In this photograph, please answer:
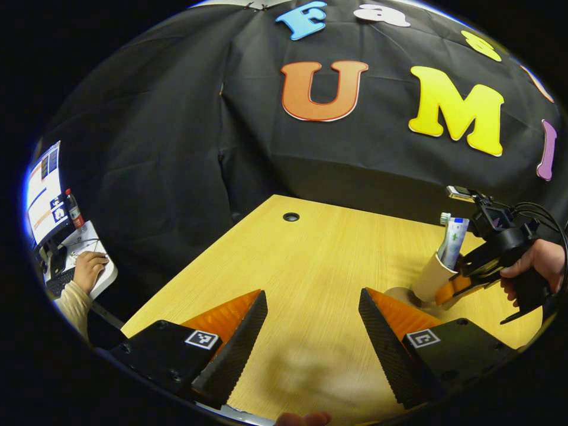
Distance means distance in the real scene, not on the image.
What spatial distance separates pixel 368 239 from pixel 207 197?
597mm

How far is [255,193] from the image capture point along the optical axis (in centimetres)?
74.9

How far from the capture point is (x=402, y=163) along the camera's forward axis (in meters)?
0.465

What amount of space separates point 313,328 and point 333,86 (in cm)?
69.7

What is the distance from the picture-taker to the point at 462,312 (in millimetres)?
197

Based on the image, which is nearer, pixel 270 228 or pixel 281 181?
pixel 270 228

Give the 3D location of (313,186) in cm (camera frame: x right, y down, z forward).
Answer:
(9.9, -10.4, 62.6)

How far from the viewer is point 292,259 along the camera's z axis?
40.1cm

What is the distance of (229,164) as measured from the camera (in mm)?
701

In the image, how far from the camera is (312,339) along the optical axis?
0.231 meters

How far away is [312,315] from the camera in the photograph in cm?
27.3

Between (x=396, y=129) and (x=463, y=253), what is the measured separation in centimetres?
46.0

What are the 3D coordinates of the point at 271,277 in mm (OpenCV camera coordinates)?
(-27, 143, 355)

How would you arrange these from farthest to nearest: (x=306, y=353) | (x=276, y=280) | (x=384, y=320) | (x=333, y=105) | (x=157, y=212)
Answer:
(x=157, y=212)
(x=333, y=105)
(x=276, y=280)
(x=306, y=353)
(x=384, y=320)

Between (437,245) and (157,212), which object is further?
(157,212)

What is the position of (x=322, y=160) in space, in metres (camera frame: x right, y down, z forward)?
(0.116, -0.189, 0.567)

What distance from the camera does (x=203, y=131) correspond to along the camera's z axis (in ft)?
1.927

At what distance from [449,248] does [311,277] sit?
26.6cm

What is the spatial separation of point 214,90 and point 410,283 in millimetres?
901

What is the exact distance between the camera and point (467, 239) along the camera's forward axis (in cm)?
39.0

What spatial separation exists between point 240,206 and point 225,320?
2.391 feet

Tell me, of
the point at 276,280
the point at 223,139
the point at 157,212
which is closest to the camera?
the point at 276,280

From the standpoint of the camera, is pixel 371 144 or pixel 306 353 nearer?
pixel 306 353
